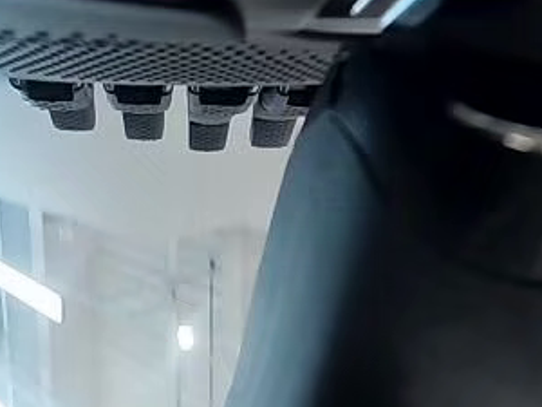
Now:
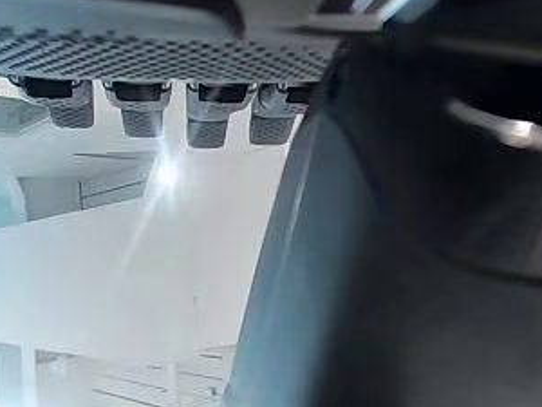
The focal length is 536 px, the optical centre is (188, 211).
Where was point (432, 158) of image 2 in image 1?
on the gripper
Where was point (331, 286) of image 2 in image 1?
on the gripper
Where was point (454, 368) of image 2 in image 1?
on the gripper
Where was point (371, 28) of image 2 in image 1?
on the gripper
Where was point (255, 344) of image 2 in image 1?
on the gripper
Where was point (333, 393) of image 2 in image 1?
on the gripper
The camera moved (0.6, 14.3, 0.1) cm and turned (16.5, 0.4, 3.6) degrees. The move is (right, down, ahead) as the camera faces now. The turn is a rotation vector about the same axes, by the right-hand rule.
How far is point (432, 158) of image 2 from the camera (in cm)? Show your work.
Match in image 1: it moves with the camera, so can't triangulate
Estimated depth ≈ 4.6 cm
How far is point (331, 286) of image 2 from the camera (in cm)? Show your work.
Match in image 1: it moves with the camera, so can't triangulate
Estimated depth ≈ 5.1 cm
